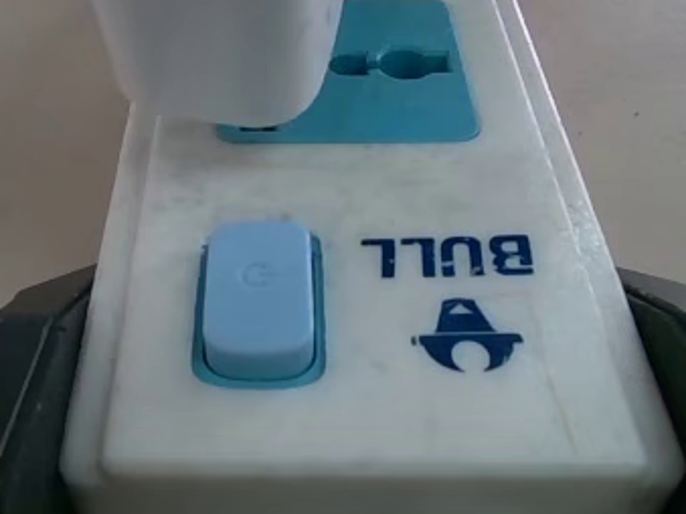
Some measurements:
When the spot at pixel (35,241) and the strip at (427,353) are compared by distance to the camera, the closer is the strip at (427,353).
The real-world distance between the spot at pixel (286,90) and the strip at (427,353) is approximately 32 millimetres.
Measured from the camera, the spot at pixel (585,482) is 75 millimetres away.
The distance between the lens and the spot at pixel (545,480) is 74 millimetres.
